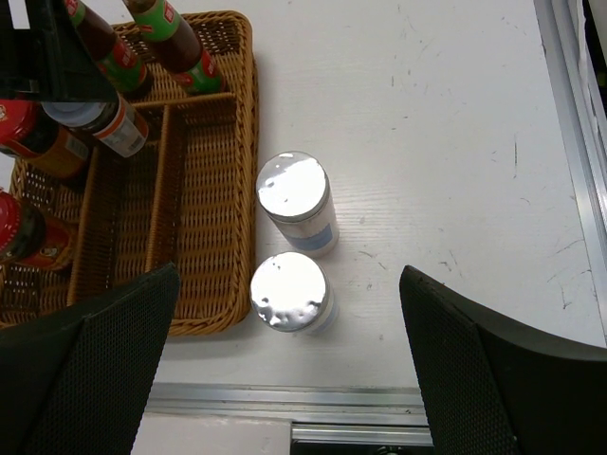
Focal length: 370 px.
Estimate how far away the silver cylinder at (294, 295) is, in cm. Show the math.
True size: about 5.5 cm
Edge pixels: (266, 324), (321, 269)
Size in the image = sqrt((321 - 266)^2 + (324 - 269)^2) = 78 px
Depth = focal length * true size / size in the image = 370 * 5.5 / 78 = 26.1 cm
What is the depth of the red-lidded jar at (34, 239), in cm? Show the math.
True size: about 5.7 cm
Edge pixels: (31, 265), (39, 210)
Size in the image = sqrt((39 - 31)^2 + (265 - 210)^2) = 56 px
Depth = focal length * true size / size in the image = 370 * 5.7 / 56 = 37.7 cm
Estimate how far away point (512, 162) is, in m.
0.424
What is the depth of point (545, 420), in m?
0.062
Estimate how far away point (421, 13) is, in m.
0.498
